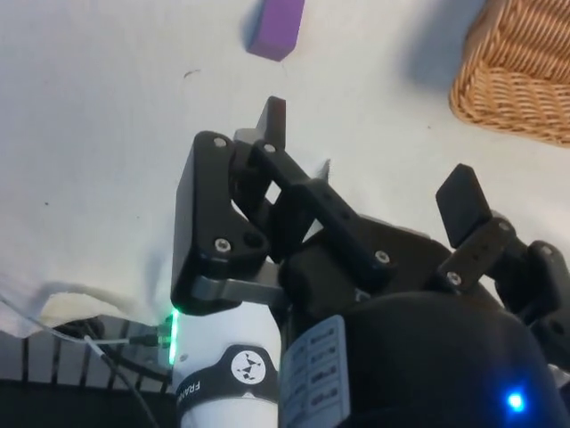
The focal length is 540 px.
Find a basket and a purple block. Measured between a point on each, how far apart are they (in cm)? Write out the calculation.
Basket: at (511, 85), depth: about 45.3 cm
Purple block: at (273, 42), depth: about 40.6 cm
Difference across the image: about 19.7 cm
Depth difference = 45.3 - 40.6 = 4.7 cm
Distance = sqrt(difference across the image^2 + depth difference^2) = sqrt(19.7^2 + 4.7^2) = 20.3 cm
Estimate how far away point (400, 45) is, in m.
0.45
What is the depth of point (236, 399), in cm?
52.6
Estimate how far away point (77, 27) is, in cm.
42.0
